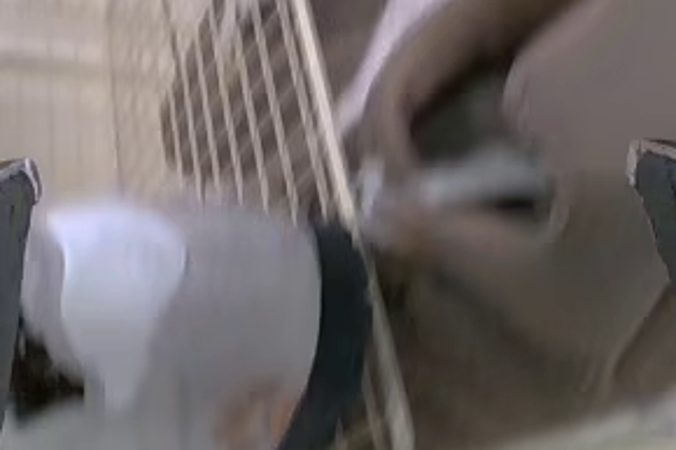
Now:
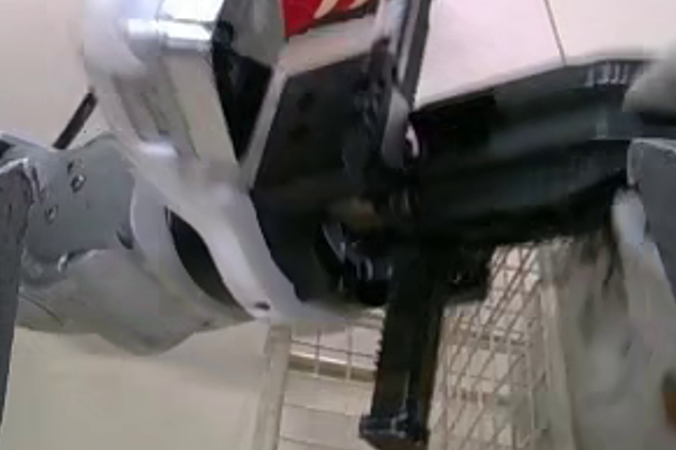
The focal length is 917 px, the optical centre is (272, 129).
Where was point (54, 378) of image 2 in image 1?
out of view
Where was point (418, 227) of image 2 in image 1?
moved
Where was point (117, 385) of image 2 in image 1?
out of view
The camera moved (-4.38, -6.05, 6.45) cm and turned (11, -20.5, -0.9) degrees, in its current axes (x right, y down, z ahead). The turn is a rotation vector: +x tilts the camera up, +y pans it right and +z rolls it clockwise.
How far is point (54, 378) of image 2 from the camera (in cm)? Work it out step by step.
In image 1: out of view, so can't triangulate
Depth by eye ~ 34.1 cm
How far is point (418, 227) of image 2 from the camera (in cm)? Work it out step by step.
In image 1: it moved, so can't triangulate
Depth by eye ~ 18.9 cm
